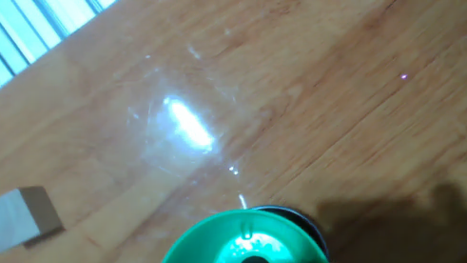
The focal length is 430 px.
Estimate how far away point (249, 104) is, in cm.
46.0
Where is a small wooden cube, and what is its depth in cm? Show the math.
Location: (17, 217)
Edges: (7, 194), (28, 240)
Span in the image = √((28 - 7)² + (240 - 194)²) = 51 px
True span ≈ 4.8 cm
Distance = focal length · true span / span in the image = 430 · 4.8 / 51 = 40.5 cm
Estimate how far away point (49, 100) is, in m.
0.457
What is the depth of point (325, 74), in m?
0.460
